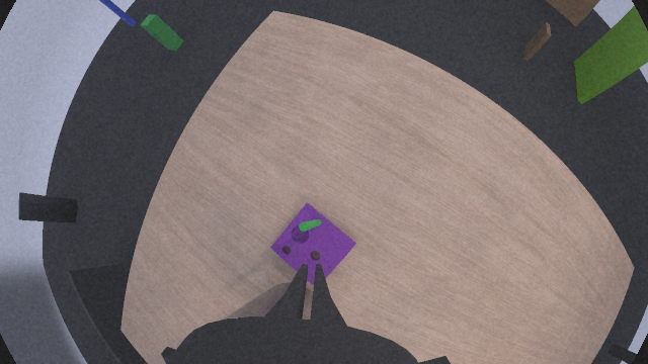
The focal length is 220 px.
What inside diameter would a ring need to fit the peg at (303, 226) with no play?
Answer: ~0.7 cm
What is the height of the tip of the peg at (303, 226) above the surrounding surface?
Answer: ~7.0 cm
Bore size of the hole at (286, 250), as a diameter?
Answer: ~1.1 cm
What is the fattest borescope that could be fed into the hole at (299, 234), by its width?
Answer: ~2.1 cm
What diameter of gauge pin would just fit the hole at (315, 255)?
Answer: ~1.2 cm
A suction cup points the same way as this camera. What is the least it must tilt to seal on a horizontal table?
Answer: ~11 deg
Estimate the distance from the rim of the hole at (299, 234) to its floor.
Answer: ~0.8 cm
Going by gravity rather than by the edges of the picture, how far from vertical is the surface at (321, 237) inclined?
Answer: ~90 deg
